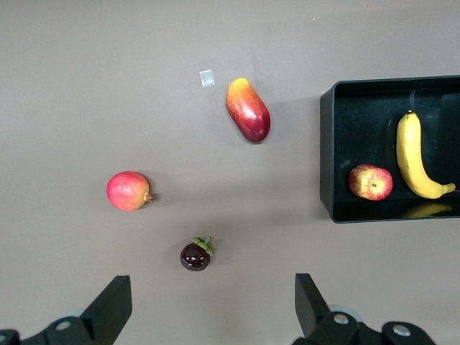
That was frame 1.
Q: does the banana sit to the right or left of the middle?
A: right
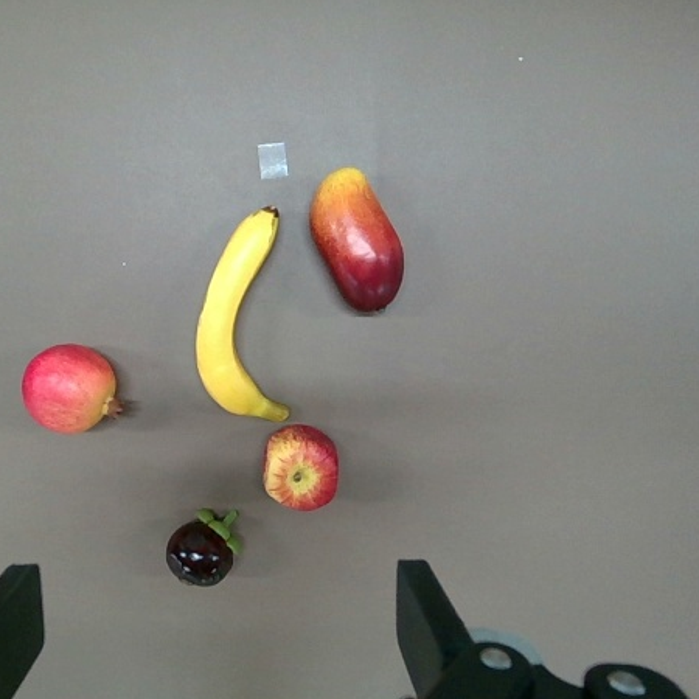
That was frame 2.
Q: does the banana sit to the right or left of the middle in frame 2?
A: left
